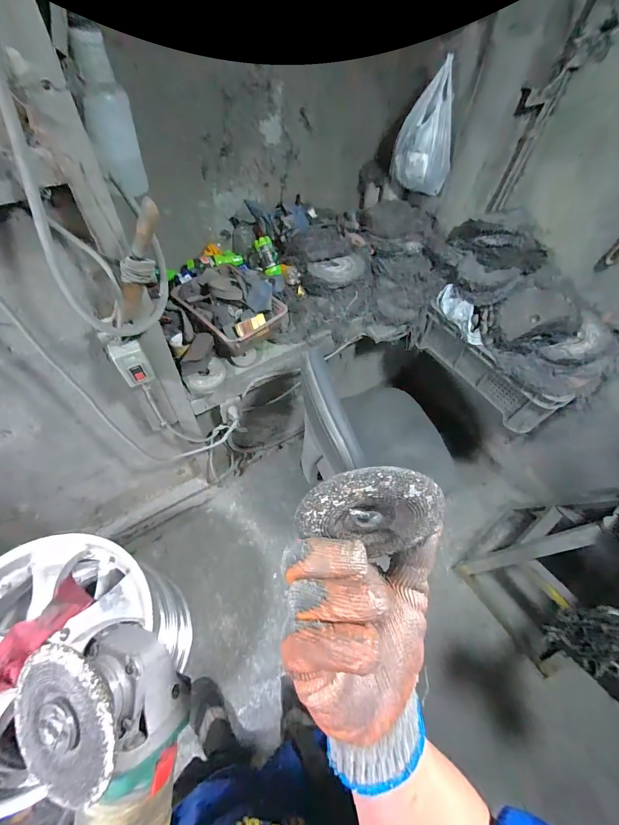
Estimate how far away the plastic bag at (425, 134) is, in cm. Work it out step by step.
Edge pixels: (448, 53), (422, 194)
Real size: about 44.3 cm
Size in the image = sqrt((448 - 422)^2 + (194 - 53)^2) = 143 px
Focal length: about 330 px
Depth = focal length * real size / size in the image = 330 * 44.3 / 143 = 102.2 cm
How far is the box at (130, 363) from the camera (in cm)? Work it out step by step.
Edge pixels: (114, 341), (138, 386)
Real size: about 11.5 cm
Size in the image = sqrt((138 - 114)^2 + (386 - 341)^2) = 51 px
Depth = focal length * real size / size in the image = 330 * 11.5 / 51 = 74.4 cm
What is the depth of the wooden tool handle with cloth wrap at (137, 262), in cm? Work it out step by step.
Edge pixels: (152, 200), (121, 324)
Real size: about 22.6 cm
Size in the image = sqrt((152 - 121)^2 + (324 - 200)^2) = 128 px
Depth = focal length * real size / size in the image = 330 * 22.6 / 128 = 58.3 cm
